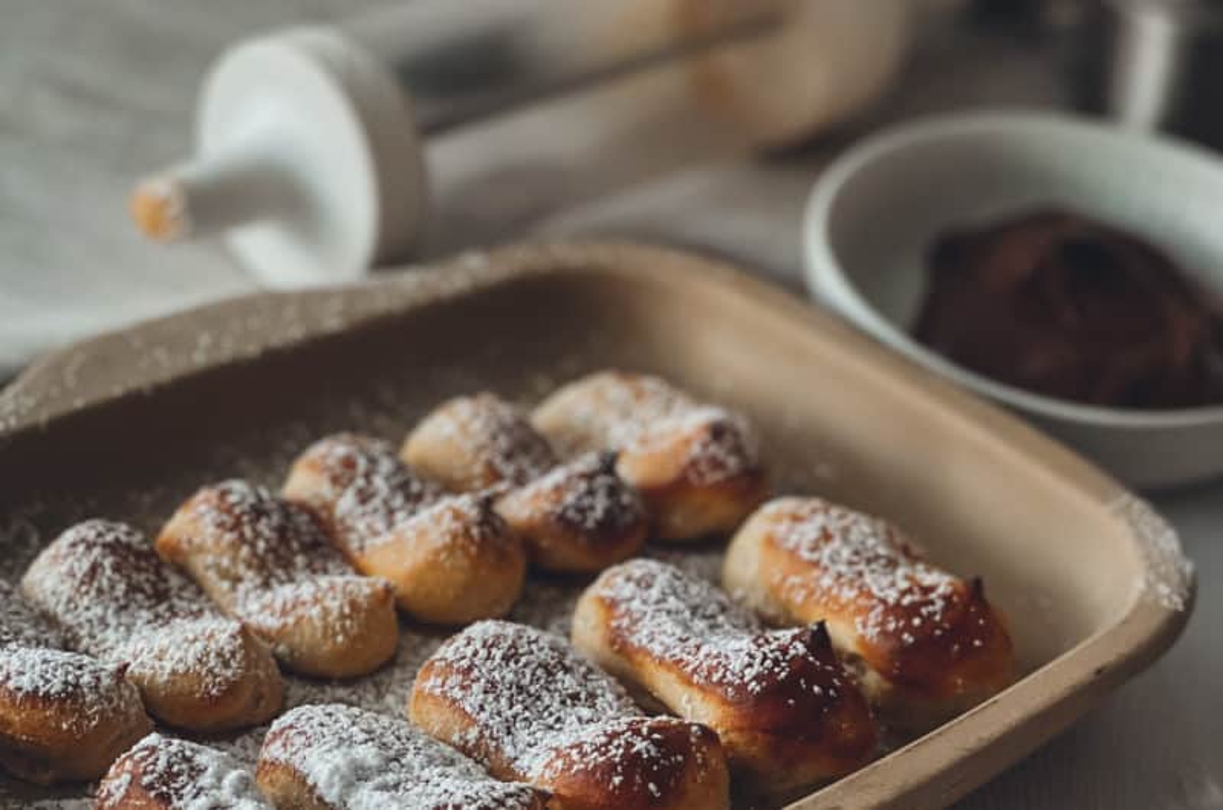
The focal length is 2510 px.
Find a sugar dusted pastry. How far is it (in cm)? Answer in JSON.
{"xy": [561, 723], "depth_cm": 51.7}
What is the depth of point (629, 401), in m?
0.63
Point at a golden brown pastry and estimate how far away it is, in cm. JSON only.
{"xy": [729, 673], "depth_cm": 52.3}
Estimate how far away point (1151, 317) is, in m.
0.69
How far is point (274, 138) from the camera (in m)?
0.72
